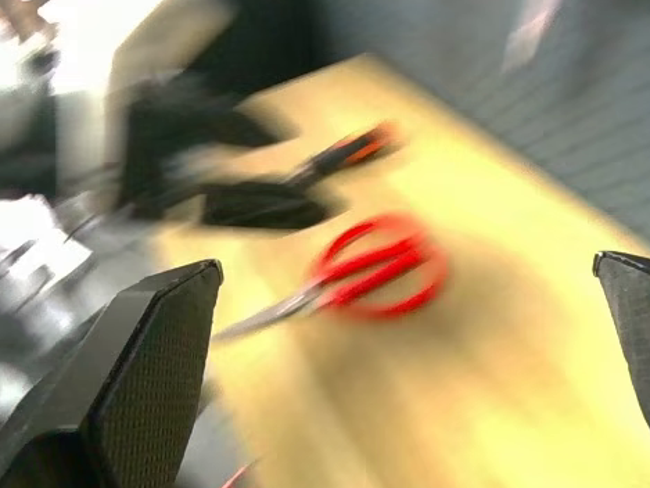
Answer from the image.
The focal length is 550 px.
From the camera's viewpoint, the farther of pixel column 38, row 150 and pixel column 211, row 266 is pixel column 38, row 150.
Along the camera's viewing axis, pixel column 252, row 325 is 359 mm out.
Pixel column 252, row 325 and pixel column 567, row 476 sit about 202 mm from each other.
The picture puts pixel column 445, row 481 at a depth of 266 mm.
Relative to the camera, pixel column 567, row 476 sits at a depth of 256 mm.
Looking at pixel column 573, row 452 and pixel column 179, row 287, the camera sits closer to pixel column 179, row 287.
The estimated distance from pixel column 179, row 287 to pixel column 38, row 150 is 162 mm.
